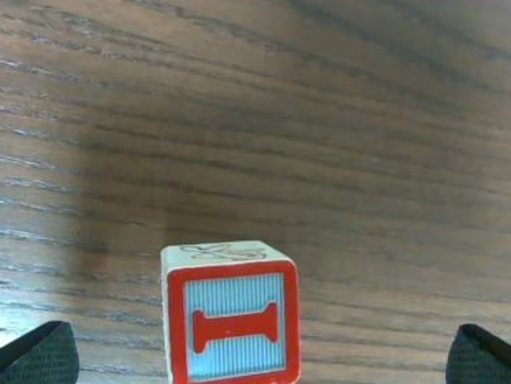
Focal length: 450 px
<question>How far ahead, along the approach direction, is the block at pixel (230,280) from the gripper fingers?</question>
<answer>8 mm</answer>
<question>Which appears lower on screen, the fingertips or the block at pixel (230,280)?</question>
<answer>the fingertips</answer>
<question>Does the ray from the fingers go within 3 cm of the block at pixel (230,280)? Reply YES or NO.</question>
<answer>YES</answer>
